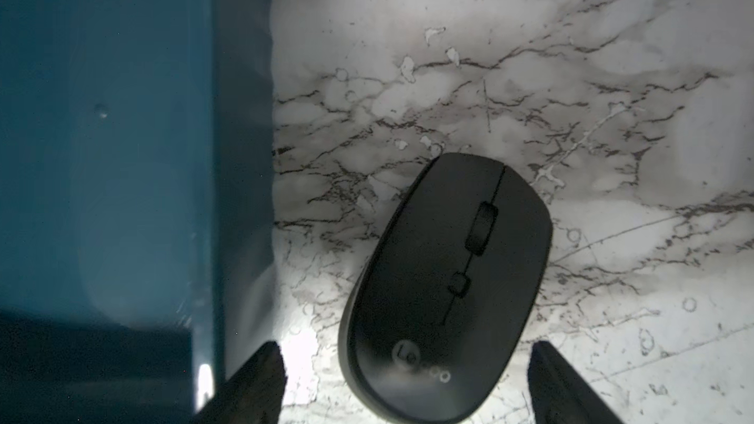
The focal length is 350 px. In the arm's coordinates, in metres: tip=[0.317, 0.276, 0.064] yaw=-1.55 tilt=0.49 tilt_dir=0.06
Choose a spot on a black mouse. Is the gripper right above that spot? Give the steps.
Black mouse: pixel (439, 308)
Spot straight below the gripper: (415, 336)
Error right in the image ≈ 0.008 m
Error up in the image ≈ 0.008 m
Image right, in the arm's axes = (cos(yaw), sin(yaw)) = (cos(-1.55), sin(-1.55)) = (0.021, -1.000)
Image up, in the arm's axes = (-sin(yaw), cos(yaw)) = (1.000, 0.021)
Move = error right * image right + error up * image up = 0.008 * (0.021, -1.000) + 0.008 * (1.000, 0.021) = (0.008, -0.008) m
Target = tip + move = (0.317, 0.276) + (0.008, -0.008) = (0.325, 0.268) m
Distance to move = sqrt(0.008^2 + (-0.008)^2) = 0.011 m
Lined up (within 0.02 m)? 0.011 < 0.02, so yes
